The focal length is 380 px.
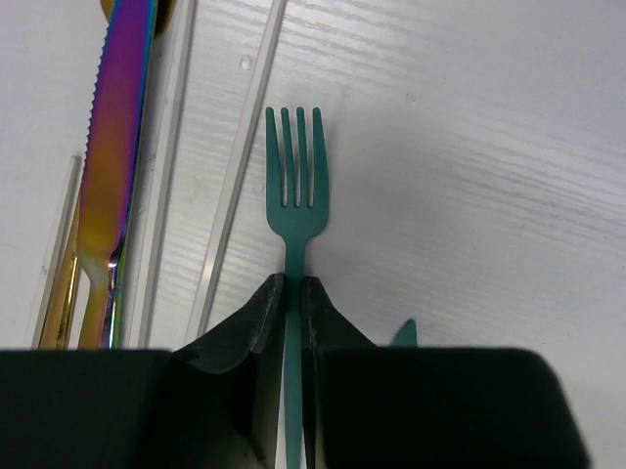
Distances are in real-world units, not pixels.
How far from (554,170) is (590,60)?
0.112 ft

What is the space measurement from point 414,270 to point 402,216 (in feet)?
0.071

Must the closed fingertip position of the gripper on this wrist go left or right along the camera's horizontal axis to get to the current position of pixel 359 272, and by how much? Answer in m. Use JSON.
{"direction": "right", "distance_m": 0.025}

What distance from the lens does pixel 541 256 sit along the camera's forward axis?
13.8 cm

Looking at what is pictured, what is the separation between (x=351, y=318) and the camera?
0.152 metres

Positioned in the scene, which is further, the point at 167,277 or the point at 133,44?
the point at 167,277

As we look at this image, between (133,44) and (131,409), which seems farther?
(133,44)

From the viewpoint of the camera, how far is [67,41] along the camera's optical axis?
5.00 inches

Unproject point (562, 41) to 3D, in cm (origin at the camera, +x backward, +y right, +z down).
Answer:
(-11.5, 7.8, -6.1)

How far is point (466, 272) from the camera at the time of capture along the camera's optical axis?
0.142 meters

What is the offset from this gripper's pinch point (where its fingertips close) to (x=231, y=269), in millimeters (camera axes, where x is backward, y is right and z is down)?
(0, -25, -6)

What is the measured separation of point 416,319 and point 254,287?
0.213 ft

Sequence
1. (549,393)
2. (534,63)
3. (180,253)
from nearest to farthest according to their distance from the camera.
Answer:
(549,393) → (534,63) → (180,253)

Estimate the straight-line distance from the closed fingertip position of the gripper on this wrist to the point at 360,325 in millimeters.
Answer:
32

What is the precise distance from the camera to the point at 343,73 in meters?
0.123

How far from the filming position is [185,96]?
130mm

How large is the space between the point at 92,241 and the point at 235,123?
0.235 ft

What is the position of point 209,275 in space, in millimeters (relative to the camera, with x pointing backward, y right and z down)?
(-151, -39, 13)

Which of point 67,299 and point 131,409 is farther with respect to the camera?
point 67,299

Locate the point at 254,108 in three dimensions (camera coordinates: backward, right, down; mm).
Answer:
(-129, -18, -45)

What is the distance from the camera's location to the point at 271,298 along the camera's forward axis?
116 mm

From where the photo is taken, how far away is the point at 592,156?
12.5 cm

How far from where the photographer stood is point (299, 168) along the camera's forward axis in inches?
5.42

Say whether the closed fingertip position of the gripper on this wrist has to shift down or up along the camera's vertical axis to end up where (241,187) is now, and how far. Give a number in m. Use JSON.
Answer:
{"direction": "up", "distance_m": 0.036}

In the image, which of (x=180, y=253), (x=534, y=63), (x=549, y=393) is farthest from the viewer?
(x=180, y=253)

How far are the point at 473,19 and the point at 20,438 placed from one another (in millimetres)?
140

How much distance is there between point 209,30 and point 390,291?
11.1 centimetres
